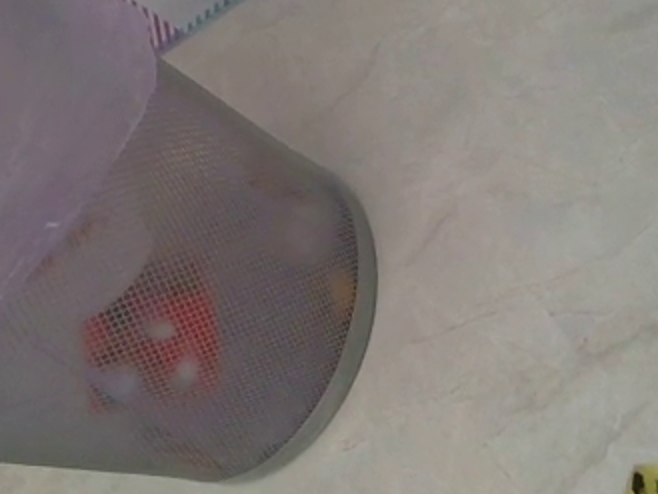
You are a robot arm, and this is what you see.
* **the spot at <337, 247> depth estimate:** 43.6 cm
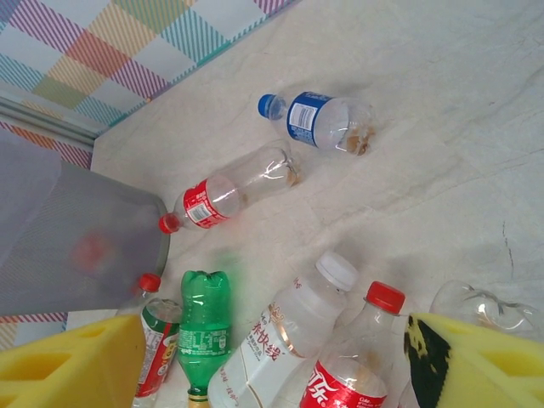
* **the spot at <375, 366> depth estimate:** 27.9 cm
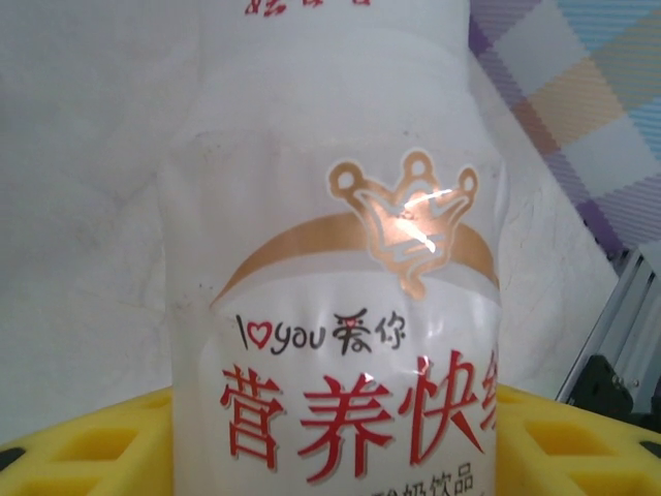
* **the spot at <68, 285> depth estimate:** 23.5 cm
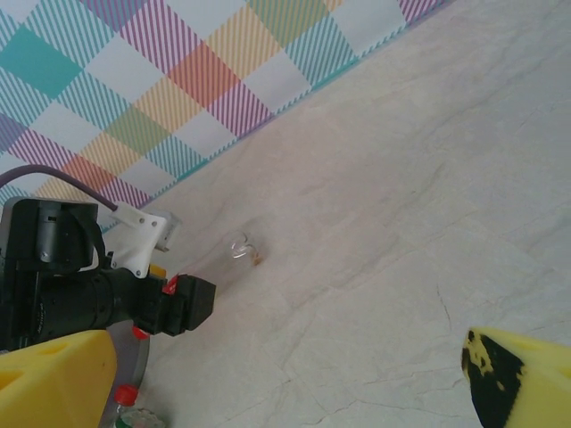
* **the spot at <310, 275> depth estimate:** 43.3 cm
